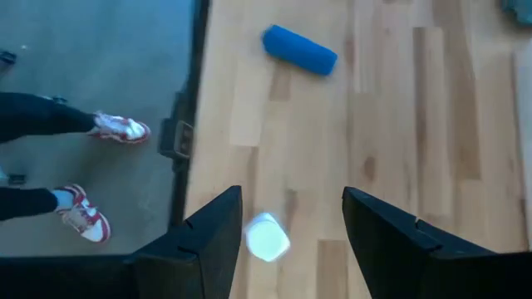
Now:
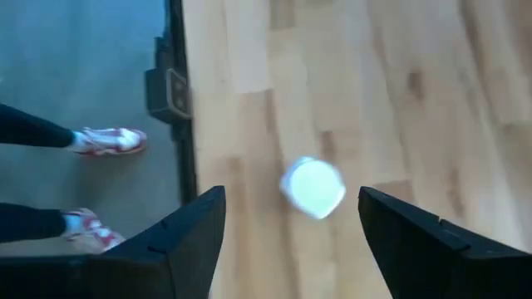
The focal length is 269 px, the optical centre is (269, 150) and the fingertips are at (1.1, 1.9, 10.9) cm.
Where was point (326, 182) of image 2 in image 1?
[275, 238]
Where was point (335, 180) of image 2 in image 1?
[282, 238]
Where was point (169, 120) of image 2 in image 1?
[172, 157]
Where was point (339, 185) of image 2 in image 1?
[284, 242]
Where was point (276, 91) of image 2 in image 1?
[260, 149]
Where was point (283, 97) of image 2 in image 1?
[265, 155]
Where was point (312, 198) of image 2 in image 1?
[263, 247]
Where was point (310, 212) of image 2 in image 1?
[259, 257]
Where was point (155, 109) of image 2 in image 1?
[164, 150]
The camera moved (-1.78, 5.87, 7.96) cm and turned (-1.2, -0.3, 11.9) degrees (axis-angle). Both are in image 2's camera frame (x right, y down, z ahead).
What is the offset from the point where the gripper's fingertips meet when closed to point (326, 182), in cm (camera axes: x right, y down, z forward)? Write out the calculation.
Match in image 1: (275, 238)
Lens distortion: small
Without the rotation = (275, 238) rotated by (1.2, 0.3, -11.9) degrees = (294, 229)
Disparity in y = 229 - 182 = 47 px
Pixels from centre = 229 - 150 = 79 px
Depth = (focal length × move down - pixels from centre × move ahead) / disparity = (269 × 5.87 - 79 × 7.96) / 47 = (1579.03 - 628.84) / 47 = 950.19 / 47 = 20.2 cm
Right of the camera = (x - centre x) × depth / focal length = (326 - 269) × 20.2 / 269 = 4.3 cm
Down from the camera = (y - centre y) × depth / focal length = (182 - 150) × 20.2 / 269 = 2.4 cm
From the fingertips = (right, down, depth) - fingertips = (4.3, 2.4, 20.2) - (1.1, 1.9, 10.9) = (3.2, 0.5, 9.3) cm
If I closed now, would that point be between the fingertips? no
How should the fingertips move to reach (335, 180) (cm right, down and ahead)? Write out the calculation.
Match in image 1: (282, 238)
Lens distortion: small
Without the rotation = (282, 238) rotated by (1.2, 0.3, -11.9) degrees = (300, 227)
Disparity in y = 227 - 180 = 47 px
Pixels from centre = 227 - 150 = 77 px
Depth = (focal length × move down - pixels from centre × move ahead) / disparity = (269 × 5.87 - 77 × 7.96) / 47 = (1579.03 - 612.92) / 47 = 966.11 / 47 = 20.6 cm
Right of the camera = (x - centre x) × depth / focal length = (335 - 269) × 20.6 / 269 = 5.1 cm
Down from the camera = (y - centre y) × depth / focal length = (180 - 150) × 20.6 / 269 = 2.3 cm
From the fingertips = (right, down, depth) - fingertips = (5.1, 2.3, 20.6) - (1.1, 1.9, 10.9) = (4.0, 0.4, 9.7) cm
If I closed now, would that point be between the fingertips? no
